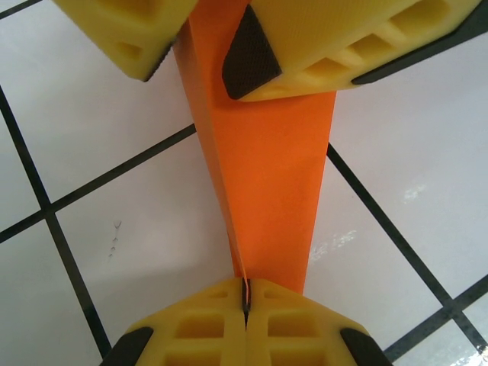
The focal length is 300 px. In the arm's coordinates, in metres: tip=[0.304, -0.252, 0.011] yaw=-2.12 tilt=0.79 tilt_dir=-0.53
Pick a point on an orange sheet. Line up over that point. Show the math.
Orange sheet: pixel (264, 148)
Spot straight below the gripper: (247, 294)
Error right in the image ≈ 0.007 m
Error up in the image ≈ 0.049 m
Image right, in the arm's axes = (cos(yaw), sin(yaw)) = (cos(-2.12), sin(-2.12)) = (-0.522, -0.853)
Image up, in the arm's axes = (-sin(yaw), cos(yaw)) = (0.853, -0.522)
Move = error right × image right + error up × image up = 0.007 × (-0.522, -0.853) + 0.049 × (0.853, -0.522) = (0.038, -0.032) m
Goal = tip + move = (0.304, -0.252) + (0.038, -0.032) = (0.342, -0.284) m
Distance to move = √(0.038² + (-0.032)²) = 0.050 m
Lined up to begin with (within 0.02 m)? 0.050 ≥ 0.02, so no
